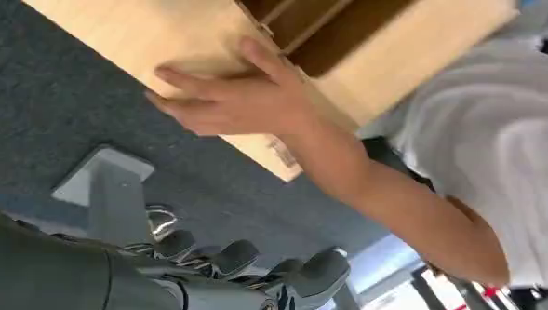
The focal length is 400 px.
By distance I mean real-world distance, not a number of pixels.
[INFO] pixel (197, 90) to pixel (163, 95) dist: 4.4 centimetres.
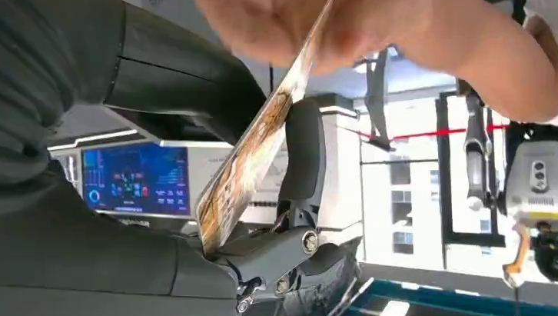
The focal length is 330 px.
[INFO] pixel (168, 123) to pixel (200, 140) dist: 11.2 centimetres.
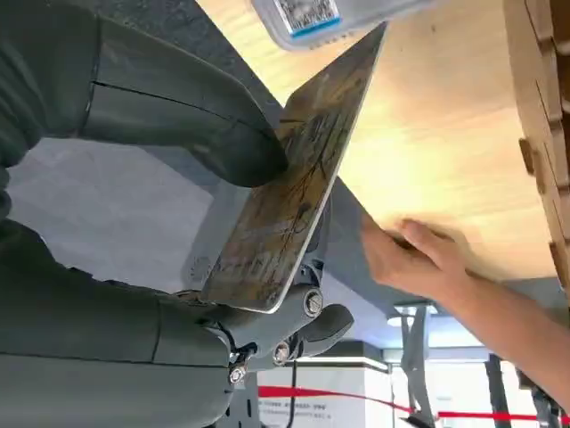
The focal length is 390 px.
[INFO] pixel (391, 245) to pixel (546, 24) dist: 34.0 centimetres.
